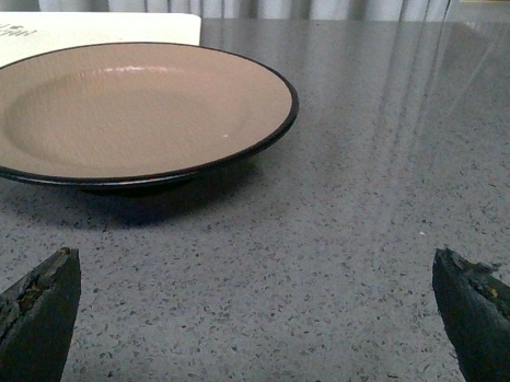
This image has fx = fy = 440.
Give me the side offset to the plate at pixel column 102, row 117, measured from the fingertips. [meters]
=> left 0.089
How far back from the lens is the plate at pixel column 102, row 117? [meters]
=> 0.324
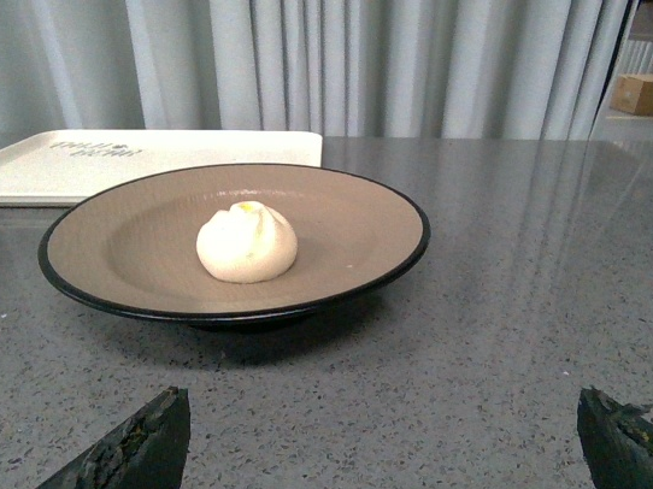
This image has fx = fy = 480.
Give me the side offset to the plate at pixel column 119, row 253, measured from the fingertips. [meters]
=> left 0.134
How far back from the lens is the plate at pixel column 119, row 253? [meters]
=> 0.281
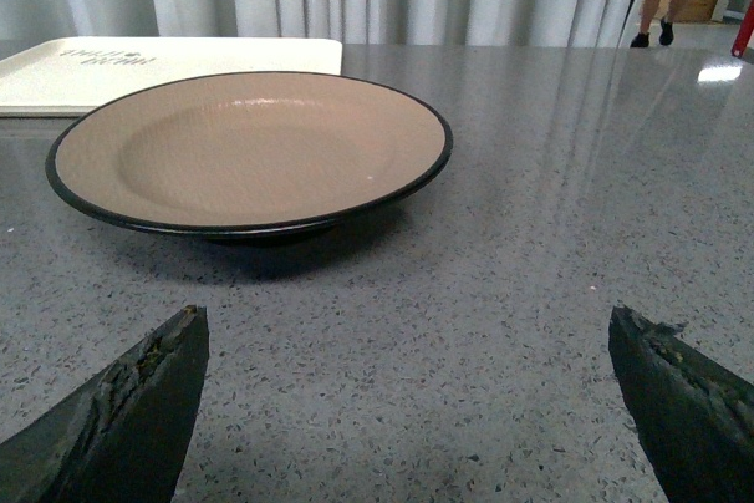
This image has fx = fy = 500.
Give me the side offset to the plate at pixel column 258, row 155, measured from the fingertips. [meters]
=> left 0.074
How far back from the lens is the plate at pixel column 258, row 155? [meters]
=> 0.329
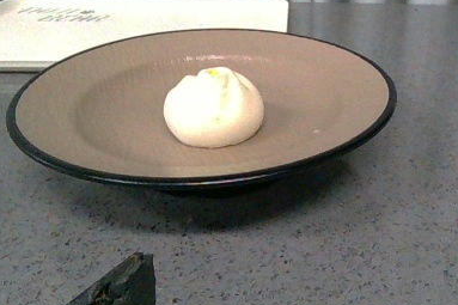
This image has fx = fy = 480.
Give me the side offset to the plate at pixel column 87, row 119, measured from the fingertips. [meters]
=> left 0.132
How far back from the lens is the plate at pixel column 87, row 119? [meters]
=> 0.281
